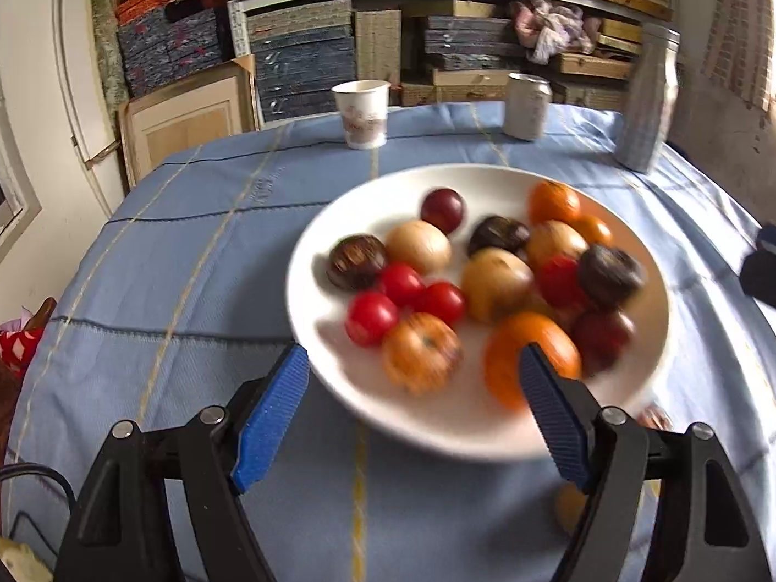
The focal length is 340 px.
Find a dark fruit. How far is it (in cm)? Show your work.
Location: (443, 207)
Edge pixels: (425, 197), (462, 220)
Size in the image = sqrt((462 - 425)**2 + (220 - 197)**2) = 44 px
Real size ~ 3.3 cm
Distance from the camera = focal length * real size / size in the image = 340 * 3.3 / 44 = 25.5 cm
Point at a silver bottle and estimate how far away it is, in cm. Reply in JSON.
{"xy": [651, 98], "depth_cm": 32.0}
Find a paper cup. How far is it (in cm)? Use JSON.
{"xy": [361, 100], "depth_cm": 38.0}
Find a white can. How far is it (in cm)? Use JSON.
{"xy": [528, 93], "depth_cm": 39.5}
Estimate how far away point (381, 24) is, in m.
1.025
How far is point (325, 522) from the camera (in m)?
0.124
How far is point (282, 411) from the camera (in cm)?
8.8
